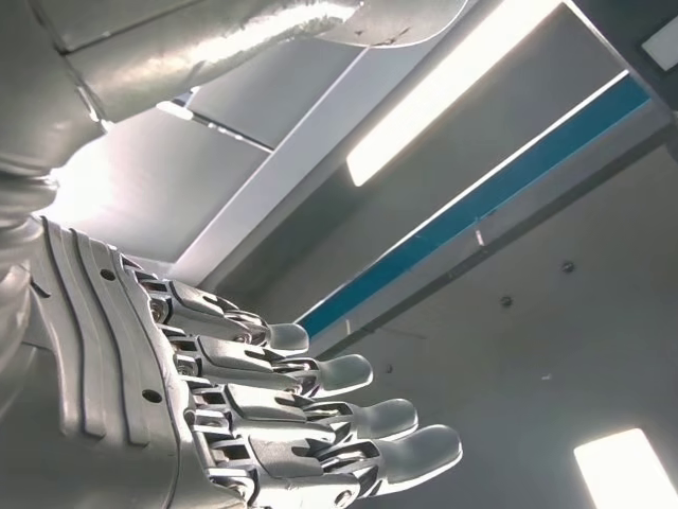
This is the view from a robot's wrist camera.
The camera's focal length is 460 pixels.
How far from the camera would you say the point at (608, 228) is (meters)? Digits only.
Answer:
1.36
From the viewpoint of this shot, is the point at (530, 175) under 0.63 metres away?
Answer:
Nope.
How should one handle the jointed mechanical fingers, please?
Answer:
Gently, without forcing the joints.
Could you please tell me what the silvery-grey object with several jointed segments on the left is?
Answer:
It is a robotic hand with jointed mechanical fingers.
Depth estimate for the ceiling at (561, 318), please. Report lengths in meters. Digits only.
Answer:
1.44
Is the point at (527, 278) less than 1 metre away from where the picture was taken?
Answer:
Nope.
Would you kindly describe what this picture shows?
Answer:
A grey robotic hand is seen from below, reaching out beneath a ceiling with bright light panels and a long blue stripe.
